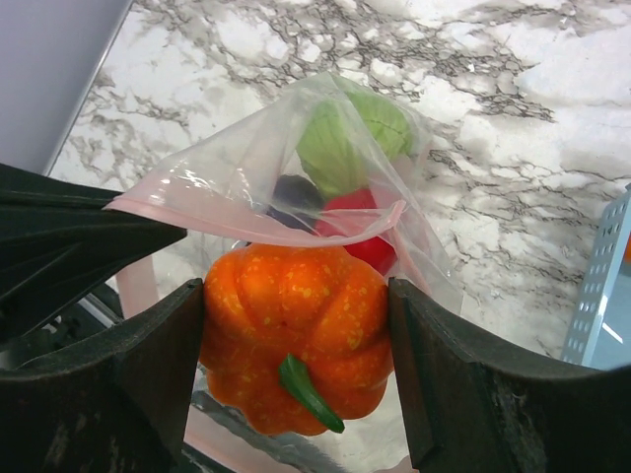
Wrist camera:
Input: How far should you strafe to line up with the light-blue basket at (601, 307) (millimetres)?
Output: Something like 190 millimetres to the right.
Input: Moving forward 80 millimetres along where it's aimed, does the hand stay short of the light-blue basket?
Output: nope
